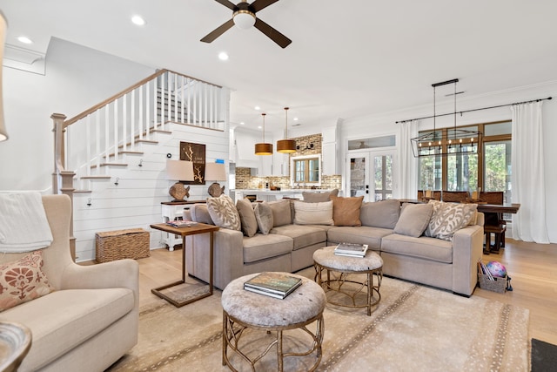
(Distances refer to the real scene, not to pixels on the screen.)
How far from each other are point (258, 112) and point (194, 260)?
5023mm

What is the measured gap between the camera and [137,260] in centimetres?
401

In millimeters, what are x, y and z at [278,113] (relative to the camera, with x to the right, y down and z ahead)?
(-12, -1952, 7355)

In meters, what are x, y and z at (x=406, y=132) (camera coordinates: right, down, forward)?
(3.17, -1.31, 6.71)

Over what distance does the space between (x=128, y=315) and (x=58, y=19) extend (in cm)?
362

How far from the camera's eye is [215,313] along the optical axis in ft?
7.72

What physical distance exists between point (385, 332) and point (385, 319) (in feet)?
0.72

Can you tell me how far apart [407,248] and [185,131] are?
13.3 feet

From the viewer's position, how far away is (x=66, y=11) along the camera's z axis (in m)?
3.09

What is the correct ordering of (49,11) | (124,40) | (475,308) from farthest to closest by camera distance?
(124,40)
(49,11)
(475,308)

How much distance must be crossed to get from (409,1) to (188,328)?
3.72 meters

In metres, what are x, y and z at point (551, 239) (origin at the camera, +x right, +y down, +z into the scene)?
(5.05, 0.98, 5.04)

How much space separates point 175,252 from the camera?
14.6ft

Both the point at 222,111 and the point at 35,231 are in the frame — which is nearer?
the point at 35,231

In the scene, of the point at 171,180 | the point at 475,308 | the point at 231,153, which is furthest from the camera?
the point at 231,153

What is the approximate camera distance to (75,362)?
135 centimetres

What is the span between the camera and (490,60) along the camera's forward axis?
13.6ft

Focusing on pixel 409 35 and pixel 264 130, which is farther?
pixel 264 130

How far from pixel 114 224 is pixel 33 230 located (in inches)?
106

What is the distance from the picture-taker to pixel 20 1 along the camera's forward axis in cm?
290

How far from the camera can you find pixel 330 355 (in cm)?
177

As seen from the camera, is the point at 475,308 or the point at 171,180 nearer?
the point at 475,308

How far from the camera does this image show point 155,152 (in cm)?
462
